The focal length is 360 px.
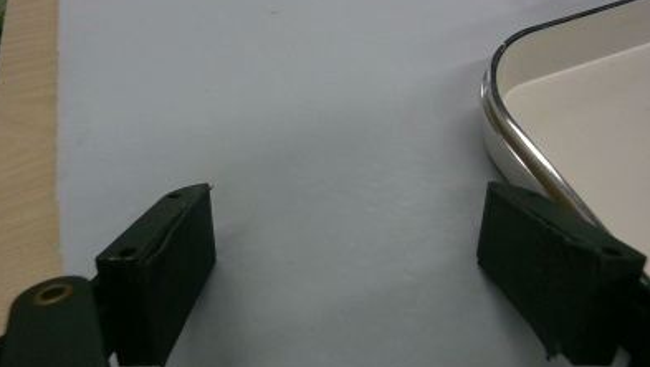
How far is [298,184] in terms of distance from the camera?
12.5 centimetres

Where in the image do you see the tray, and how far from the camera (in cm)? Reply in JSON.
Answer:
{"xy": [503, 128], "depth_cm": 10.5}

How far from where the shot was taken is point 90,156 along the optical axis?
131 mm

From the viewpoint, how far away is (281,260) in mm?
112

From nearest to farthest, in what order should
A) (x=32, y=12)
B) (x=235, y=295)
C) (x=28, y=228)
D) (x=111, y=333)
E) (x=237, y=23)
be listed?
1. (x=111, y=333)
2. (x=235, y=295)
3. (x=28, y=228)
4. (x=237, y=23)
5. (x=32, y=12)

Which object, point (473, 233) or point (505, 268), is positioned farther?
point (473, 233)

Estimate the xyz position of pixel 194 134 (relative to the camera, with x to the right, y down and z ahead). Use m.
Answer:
(-0.050, -0.019, 0.135)

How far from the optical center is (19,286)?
0.405 ft

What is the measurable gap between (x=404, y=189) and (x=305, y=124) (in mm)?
45

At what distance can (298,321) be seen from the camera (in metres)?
0.104

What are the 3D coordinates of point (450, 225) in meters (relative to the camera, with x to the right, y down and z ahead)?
(0.041, 0.014, 0.117)

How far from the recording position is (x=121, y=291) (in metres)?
0.062

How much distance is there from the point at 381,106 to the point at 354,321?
8.0cm

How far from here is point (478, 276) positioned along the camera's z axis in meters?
0.109

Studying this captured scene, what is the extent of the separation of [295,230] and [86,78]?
0.116m

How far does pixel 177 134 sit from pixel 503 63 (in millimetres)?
119

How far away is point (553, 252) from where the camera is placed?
0.224ft
